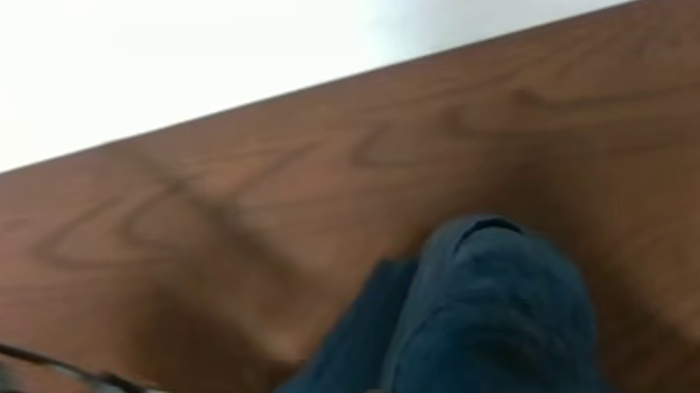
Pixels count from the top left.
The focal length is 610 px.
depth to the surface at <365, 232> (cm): 56.1
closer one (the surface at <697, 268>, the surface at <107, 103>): surface at <697, 268>
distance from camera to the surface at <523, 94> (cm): 57.1
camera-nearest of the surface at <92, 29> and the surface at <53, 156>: surface at <92, 29>
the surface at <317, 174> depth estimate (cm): 59.5
